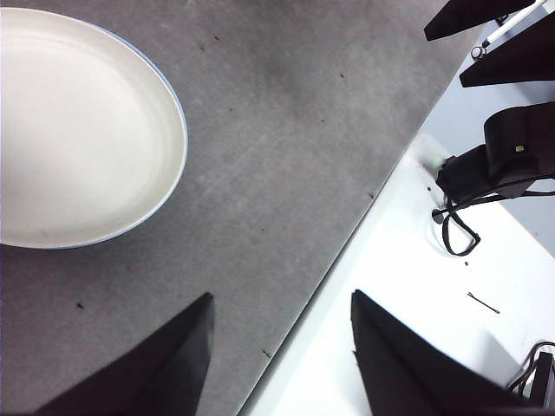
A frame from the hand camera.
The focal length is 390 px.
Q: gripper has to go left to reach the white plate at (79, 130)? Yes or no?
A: yes
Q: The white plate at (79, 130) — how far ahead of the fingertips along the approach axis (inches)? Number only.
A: 8.8
